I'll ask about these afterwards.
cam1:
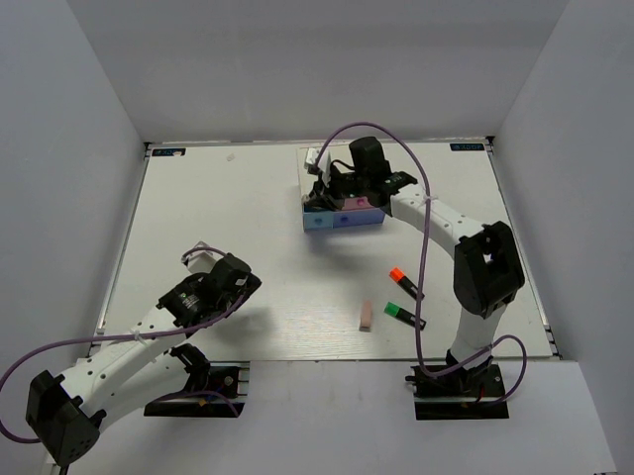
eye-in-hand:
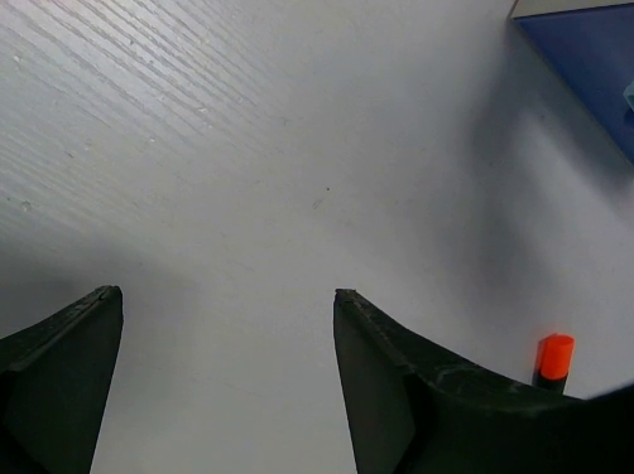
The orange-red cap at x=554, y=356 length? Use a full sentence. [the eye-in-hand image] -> A ruler laid along the orange-red cap at x=554, y=356 would read about 3.7cm.
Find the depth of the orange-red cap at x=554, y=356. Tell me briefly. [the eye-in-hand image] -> The scene depth at the orange-red cap at x=554, y=356 is 41.2cm.
